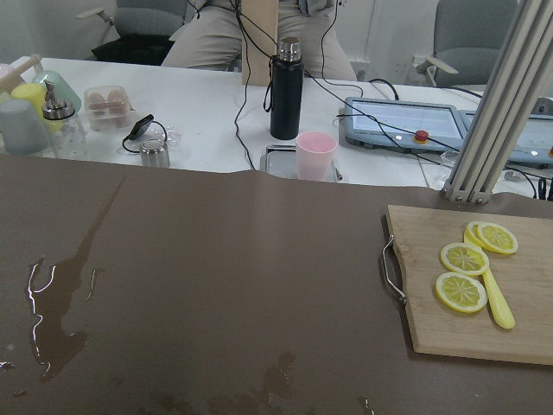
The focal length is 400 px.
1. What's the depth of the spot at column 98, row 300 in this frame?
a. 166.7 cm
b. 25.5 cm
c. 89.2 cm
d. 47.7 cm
d.
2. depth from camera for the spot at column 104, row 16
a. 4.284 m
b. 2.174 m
b.
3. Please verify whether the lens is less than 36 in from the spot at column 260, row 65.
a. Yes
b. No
b.
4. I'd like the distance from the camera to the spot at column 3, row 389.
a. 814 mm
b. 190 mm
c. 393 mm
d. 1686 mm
c.
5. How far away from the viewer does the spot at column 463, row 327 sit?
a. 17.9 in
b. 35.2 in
a.
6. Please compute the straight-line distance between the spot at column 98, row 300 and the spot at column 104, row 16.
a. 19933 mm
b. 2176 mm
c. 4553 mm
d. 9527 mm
b.
